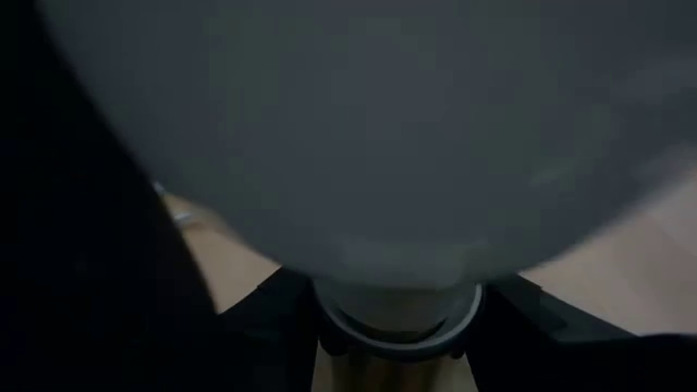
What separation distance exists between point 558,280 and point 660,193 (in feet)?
0.317

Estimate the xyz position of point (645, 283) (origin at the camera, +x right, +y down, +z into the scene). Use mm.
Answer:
(129, 37, 153)

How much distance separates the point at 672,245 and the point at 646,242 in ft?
0.038

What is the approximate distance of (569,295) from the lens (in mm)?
149

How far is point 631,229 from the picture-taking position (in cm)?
17.6

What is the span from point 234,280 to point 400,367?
0.079 m

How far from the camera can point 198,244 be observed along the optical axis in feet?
0.566

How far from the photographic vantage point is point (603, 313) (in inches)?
5.65

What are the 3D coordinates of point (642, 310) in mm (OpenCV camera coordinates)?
(120, 46, 144)

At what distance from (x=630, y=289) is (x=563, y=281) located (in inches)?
1.08

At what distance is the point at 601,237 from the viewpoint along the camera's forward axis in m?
0.172

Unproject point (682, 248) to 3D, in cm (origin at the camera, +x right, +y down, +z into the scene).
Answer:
(15.8, 2.4, 16.7)

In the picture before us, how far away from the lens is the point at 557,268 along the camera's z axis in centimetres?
15.9

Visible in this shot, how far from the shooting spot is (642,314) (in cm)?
14.3

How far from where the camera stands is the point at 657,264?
0.161 meters

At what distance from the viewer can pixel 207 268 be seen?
0.163 metres
